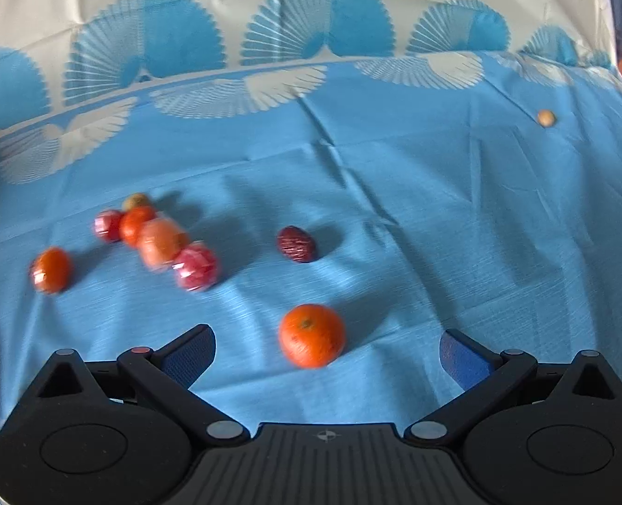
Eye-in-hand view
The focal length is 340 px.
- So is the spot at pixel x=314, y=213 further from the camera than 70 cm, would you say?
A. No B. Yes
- A. No
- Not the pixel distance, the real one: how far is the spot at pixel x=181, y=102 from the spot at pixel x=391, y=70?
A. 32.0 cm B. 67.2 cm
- A. 32.0 cm
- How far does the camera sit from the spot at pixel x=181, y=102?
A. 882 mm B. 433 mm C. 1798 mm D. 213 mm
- B. 433 mm
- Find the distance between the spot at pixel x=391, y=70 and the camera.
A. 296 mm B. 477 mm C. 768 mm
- B. 477 mm
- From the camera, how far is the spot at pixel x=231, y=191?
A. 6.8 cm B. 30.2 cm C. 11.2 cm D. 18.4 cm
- B. 30.2 cm
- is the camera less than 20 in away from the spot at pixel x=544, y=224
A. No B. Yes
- B. Yes
